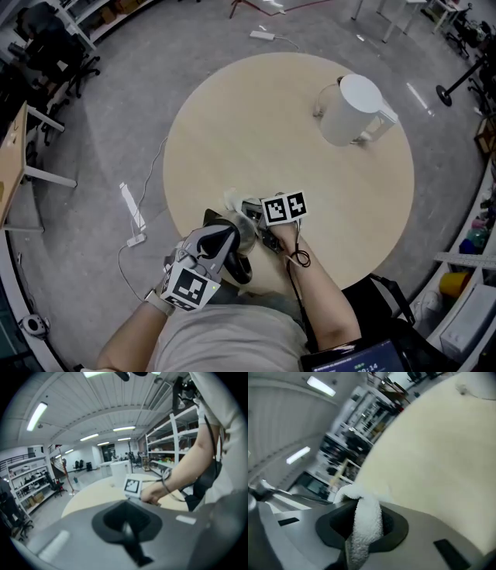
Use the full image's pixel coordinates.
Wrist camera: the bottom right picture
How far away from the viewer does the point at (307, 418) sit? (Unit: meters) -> 1.405 m.
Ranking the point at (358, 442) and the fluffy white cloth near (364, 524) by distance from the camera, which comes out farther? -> The point at (358, 442) lies farther out.
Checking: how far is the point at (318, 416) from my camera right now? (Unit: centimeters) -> Roughly 177.9 cm.
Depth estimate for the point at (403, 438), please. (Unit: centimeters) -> About 27.2 cm.
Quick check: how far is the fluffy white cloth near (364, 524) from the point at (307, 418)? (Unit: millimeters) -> My estimate is 3114 mm.
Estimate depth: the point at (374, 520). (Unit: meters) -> The camera is 0.077 m from the point at (374, 520).
